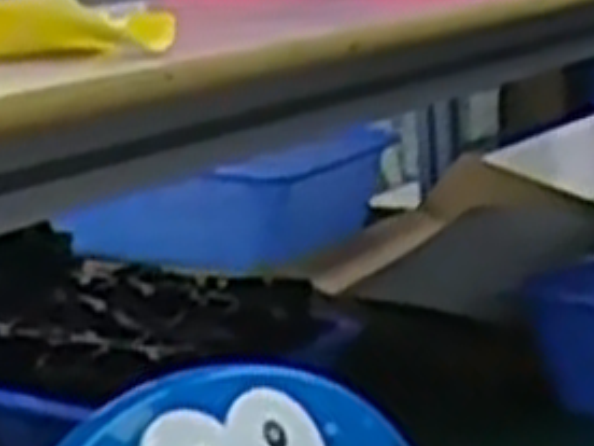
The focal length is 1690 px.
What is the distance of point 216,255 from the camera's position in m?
1.636

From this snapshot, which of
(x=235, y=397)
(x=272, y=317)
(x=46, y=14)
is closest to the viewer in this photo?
(x=235, y=397)

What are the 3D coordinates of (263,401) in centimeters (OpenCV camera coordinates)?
(-1.4, 7.5, 71.3)

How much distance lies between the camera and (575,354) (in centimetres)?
136.3

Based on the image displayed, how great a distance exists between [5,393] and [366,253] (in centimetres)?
75.6

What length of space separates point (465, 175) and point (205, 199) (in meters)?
0.324

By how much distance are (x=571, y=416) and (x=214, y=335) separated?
382 millimetres

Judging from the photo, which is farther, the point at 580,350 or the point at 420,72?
the point at 420,72

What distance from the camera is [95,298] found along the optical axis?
1288 millimetres

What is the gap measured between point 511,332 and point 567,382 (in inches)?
2.42

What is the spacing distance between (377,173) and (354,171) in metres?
0.038

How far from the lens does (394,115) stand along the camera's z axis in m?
1.684

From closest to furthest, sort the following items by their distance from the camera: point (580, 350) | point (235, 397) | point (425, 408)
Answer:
point (235, 397) < point (580, 350) < point (425, 408)

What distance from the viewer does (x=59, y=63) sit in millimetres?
818

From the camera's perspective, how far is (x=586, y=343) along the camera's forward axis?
1.348 m

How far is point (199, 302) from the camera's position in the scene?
50.62 inches

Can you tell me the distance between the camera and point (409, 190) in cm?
179.7

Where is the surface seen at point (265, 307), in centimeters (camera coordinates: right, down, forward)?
(-2.3, 6.1, 124.6)

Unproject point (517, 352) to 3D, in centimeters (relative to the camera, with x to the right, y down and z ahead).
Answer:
(18.5, 10.8, 142.6)

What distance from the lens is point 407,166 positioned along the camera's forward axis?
1.765 m

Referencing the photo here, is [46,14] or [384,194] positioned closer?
[46,14]

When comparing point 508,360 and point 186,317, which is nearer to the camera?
point 186,317

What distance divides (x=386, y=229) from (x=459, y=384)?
13.28 inches
